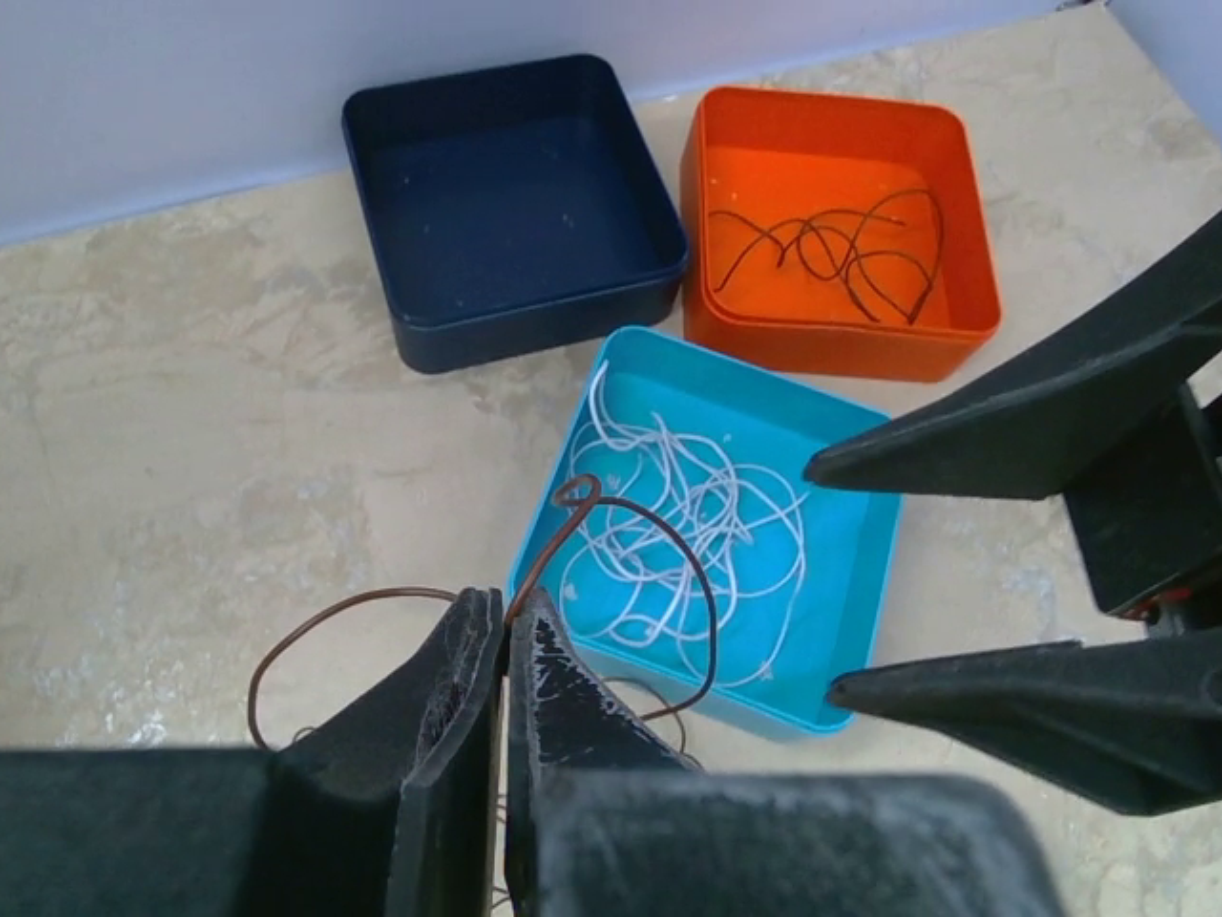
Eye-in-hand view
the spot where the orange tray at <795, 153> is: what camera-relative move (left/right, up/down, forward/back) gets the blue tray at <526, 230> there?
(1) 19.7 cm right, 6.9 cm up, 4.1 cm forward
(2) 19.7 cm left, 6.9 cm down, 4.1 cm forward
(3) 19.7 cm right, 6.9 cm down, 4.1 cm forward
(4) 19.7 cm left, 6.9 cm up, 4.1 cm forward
1
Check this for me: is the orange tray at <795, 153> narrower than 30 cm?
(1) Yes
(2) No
1
